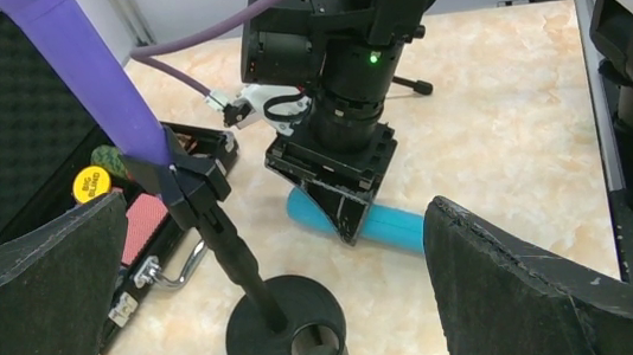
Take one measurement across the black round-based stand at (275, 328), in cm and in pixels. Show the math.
Physical span ≈ 10.7 cm
Edges: (227, 354), (334, 297)
Apparent span = √((334 − 227)² + (354 − 297)²) = 121 px
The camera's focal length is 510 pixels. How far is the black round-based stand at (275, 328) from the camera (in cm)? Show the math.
Depth = focal length × physical span ÷ apparent span = 510 × 10.7 ÷ 121 = 45.1 cm
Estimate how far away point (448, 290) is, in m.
0.127
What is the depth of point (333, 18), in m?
0.353
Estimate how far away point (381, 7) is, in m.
0.333
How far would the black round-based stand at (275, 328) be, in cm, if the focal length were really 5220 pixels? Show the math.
Depth = focal length × physical span ÷ apparent span = 5220 × 10.7 ÷ 121 = 461.6 cm
